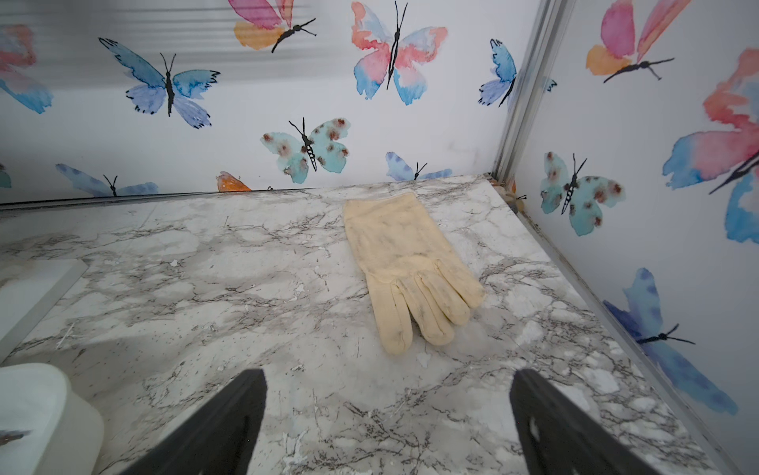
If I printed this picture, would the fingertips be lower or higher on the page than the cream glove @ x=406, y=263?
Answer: lower
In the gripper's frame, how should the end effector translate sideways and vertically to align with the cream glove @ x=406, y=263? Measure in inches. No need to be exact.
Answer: right 1in / down 4in
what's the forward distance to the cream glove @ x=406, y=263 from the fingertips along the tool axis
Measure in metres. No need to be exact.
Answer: 0.23m
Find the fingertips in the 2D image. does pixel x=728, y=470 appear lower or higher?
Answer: lower
